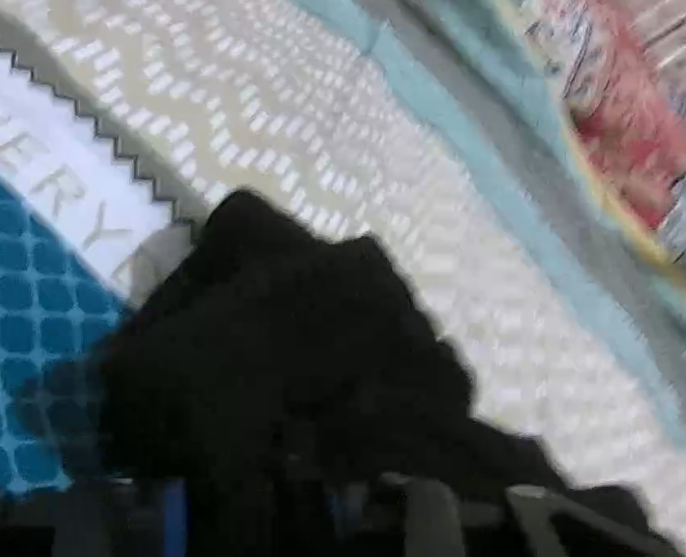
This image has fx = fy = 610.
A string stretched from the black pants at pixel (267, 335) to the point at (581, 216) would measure 0.564m.
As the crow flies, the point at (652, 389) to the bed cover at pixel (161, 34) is 0.579m.
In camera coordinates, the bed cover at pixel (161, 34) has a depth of 0.246m.
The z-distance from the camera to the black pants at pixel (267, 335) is 0.155m.
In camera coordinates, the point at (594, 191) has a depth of 0.670m.
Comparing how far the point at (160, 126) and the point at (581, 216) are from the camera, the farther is the point at (581, 216).
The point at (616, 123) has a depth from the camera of 0.697m.
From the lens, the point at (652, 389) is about 0.587m away.
